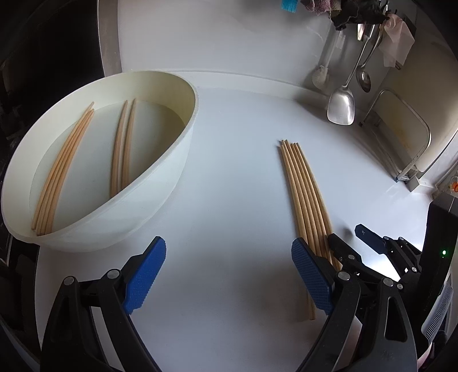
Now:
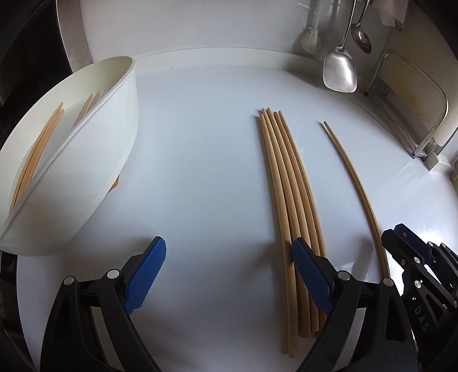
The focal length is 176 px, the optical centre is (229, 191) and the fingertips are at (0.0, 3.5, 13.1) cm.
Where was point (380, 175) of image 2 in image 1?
[368, 195]
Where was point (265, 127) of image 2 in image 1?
[285, 156]
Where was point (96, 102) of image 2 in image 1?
[135, 112]
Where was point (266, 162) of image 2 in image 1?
[288, 187]
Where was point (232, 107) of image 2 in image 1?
[258, 136]
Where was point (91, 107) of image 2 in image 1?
[131, 115]
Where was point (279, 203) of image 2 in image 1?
[299, 220]
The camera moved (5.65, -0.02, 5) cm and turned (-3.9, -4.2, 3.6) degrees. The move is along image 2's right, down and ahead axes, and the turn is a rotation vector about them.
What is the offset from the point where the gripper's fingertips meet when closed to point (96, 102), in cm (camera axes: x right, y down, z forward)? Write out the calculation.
Same point in image 1: (135, 112)
Lens distortion: too large to triangulate
Depth ≈ 18.3 cm
Right of the camera ≈ -19.9 cm
Down from the camera ≈ -13.3 cm
From the fingertips = (right, down, depth) - fingertips = (-19.9, -13.3, 18.3) - (0.0, 3.5, 13.1) = (-19.9, -16.8, 5.2) cm
Would closing now pinch that exact spot? no
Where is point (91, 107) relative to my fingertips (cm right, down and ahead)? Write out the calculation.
Same point in image 1: (131, 115)
Lens distortion: too large to triangulate
Depth ≈ 17.3 cm
Right of the camera ≈ -19.8 cm
Down from the camera ≈ -12.1 cm
From the fingertips = (right, down, depth) - fingertips = (-19.8, -12.1, 17.3) - (0.0, 3.5, 13.1) = (-19.8, -15.6, 4.2) cm
Would closing now pinch that exact spot? no
